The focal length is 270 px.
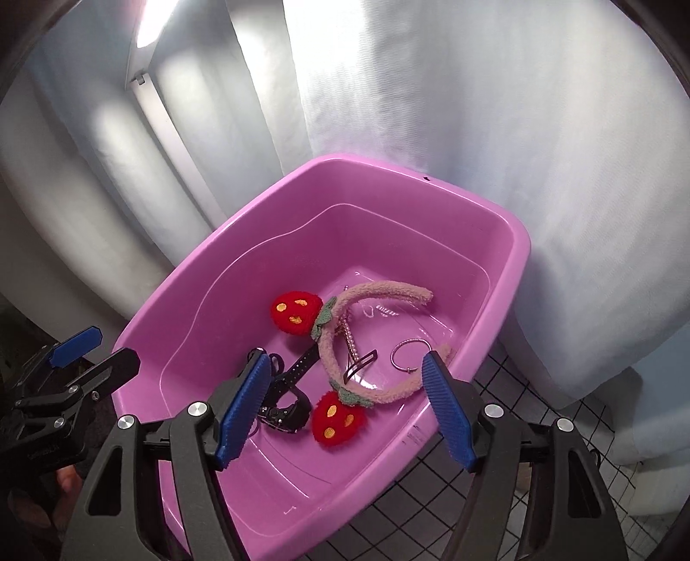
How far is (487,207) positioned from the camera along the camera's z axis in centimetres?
19.3

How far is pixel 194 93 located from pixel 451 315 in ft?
1.548

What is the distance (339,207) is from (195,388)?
0.967ft

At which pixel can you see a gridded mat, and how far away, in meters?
(539, 414), 0.245 meters

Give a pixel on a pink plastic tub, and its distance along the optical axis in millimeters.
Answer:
[509, 225], 178 millimeters

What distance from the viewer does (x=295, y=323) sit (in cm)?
30.4

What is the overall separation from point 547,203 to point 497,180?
0.187ft

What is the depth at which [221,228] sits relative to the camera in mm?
243

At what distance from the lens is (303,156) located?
353mm

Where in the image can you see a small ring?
(410, 356)

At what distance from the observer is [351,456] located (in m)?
0.271

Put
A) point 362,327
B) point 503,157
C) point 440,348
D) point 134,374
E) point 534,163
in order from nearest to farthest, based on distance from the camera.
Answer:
point 134,374, point 534,163, point 503,157, point 440,348, point 362,327

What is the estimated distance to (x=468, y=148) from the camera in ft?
0.683

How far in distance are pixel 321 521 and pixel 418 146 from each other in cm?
28.6

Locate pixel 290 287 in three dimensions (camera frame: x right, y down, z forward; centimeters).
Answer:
(-7.4, -1.0, 34.7)

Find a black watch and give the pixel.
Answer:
(285, 410)

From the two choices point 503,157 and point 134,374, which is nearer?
point 134,374

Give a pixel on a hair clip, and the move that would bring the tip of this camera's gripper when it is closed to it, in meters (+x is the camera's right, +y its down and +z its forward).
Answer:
[360, 365], offset (0.017, 0.050, 0.191)

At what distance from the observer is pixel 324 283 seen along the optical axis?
0.391m

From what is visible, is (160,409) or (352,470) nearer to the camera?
(160,409)

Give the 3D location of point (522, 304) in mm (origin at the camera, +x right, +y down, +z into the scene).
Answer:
(191, 10, 241)

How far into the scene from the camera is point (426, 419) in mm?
120
